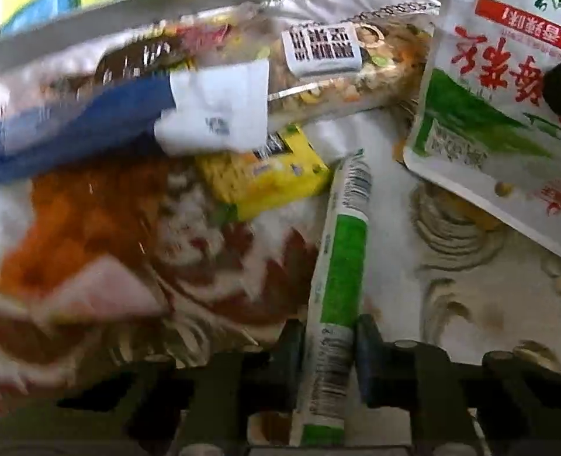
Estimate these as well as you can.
Q: distance between the point at [302, 171] and the nut bar located at [326, 64]?
a: 46mm b: 73mm

a

So how far away from us is the blue pack located at [63, 137] in this picture?
a: 157mm b: 1419mm c: 682mm d: 328mm

a

From where the camera sits, does the yellow pack located at [262, 172] lie nearer than the orange bag located at [86, 239]?
a: Yes b: No

b

how far away is the point at [49, 60] from the orange bag located at [86, 239]
a: 68mm b: 363mm c: 207mm d: 118mm

d

